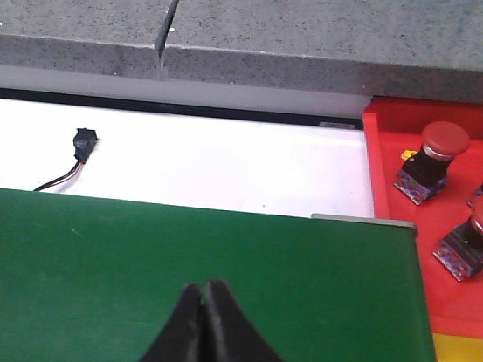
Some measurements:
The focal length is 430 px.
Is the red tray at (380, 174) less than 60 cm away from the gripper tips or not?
Yes.
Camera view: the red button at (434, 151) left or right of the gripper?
right
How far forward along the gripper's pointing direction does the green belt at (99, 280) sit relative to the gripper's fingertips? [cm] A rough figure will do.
17
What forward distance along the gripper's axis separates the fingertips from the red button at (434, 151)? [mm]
258
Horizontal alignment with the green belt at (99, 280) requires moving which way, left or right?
left
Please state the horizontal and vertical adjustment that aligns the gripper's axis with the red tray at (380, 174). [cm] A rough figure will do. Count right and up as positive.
16, -5
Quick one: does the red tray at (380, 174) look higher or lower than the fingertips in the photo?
Higher.
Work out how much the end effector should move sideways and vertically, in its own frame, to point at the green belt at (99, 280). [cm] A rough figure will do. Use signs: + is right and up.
-8, -9
